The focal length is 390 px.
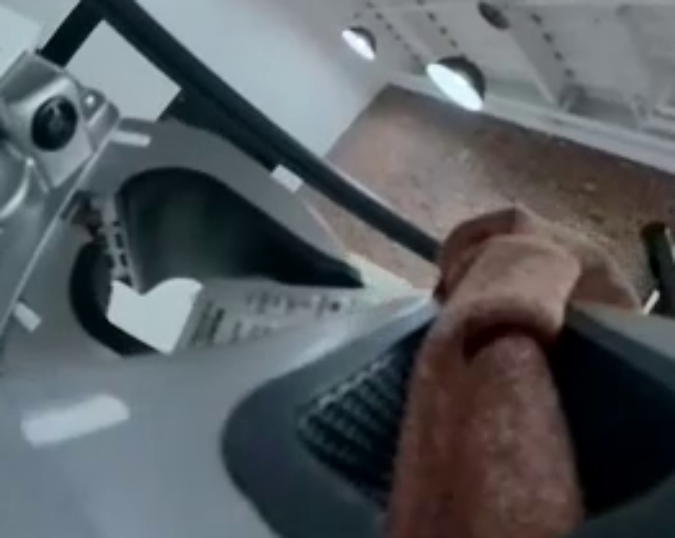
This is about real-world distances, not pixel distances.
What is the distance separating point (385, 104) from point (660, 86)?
483.9 centimetres

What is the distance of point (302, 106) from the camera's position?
19.845 ft

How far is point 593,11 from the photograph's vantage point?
164.2 cm

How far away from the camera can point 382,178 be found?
521.0cm

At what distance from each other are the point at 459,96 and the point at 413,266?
1.85 metres

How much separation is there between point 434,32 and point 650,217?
12.118ft

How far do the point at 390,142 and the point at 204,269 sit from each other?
5.65 m

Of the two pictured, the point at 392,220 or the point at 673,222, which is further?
the point at 673,222

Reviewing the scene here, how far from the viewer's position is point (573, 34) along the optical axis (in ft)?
7.78

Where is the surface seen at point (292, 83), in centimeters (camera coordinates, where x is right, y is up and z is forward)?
(-83.5, 273.8, 578.7)

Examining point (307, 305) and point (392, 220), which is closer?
point (307, 305)

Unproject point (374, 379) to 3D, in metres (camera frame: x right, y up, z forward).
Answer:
(0.007, -0.024, 0.091)

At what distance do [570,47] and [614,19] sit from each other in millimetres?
1138

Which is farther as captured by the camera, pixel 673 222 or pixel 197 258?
pixel 673 222

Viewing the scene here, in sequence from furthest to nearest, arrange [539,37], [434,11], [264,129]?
1. [434,11]
2. [539,37]
3. [264,129]

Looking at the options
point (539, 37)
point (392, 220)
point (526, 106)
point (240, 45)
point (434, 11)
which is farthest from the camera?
point (240, 45)

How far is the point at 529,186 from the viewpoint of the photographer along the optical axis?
323.6cm

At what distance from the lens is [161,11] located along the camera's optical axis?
477.1cm

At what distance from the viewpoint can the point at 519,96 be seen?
3.76 meters

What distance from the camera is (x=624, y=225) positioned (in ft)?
7.79

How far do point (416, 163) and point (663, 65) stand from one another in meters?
3.24

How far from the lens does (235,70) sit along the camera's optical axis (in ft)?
17.99

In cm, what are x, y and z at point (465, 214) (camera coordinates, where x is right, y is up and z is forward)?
(124.1, 49.8, 379.0)
